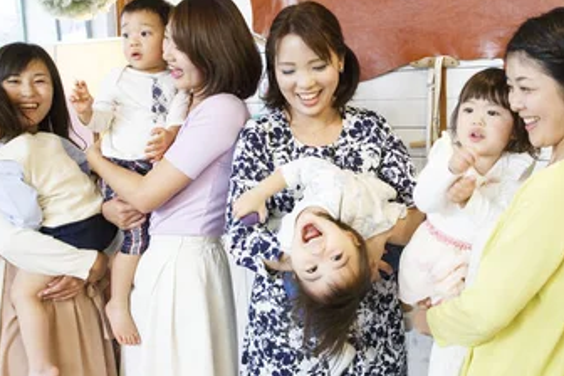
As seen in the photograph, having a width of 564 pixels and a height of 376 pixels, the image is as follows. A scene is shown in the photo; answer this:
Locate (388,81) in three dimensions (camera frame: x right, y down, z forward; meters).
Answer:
(0.37, -0.37, 2.14)

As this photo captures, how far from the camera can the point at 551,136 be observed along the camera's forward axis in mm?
1094

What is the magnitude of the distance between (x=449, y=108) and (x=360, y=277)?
0.86 metres

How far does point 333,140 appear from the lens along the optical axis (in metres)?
1.56

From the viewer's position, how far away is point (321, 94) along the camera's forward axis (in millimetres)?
1503

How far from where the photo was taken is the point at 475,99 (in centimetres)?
132

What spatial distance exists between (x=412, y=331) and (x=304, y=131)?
0.93 metres

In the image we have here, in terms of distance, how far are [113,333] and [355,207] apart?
0.96m

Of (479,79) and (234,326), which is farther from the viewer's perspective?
(234,326)

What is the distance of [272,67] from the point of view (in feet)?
5.08

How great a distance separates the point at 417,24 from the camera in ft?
6.56

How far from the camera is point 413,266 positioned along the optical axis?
141 centimetres

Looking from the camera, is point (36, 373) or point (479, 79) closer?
point (479, 79)

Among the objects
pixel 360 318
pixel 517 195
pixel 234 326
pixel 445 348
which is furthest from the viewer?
pixel 234 326

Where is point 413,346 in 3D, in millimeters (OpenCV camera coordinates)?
(457, 547, 2150)

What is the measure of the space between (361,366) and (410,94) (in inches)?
38.6

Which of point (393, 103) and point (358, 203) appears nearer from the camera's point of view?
point (358, 203)

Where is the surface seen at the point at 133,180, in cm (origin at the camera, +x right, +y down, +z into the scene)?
(-39, -2, 168)

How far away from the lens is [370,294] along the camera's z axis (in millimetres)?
1583

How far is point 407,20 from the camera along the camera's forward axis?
2.02 m

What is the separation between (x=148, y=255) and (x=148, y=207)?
19 centimetres

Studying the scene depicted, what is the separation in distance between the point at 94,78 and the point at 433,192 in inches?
69.0

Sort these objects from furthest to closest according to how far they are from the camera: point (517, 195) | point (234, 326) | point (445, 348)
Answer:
1. point (234, 326)
2. point (445, 348)
3. point (517, 195)
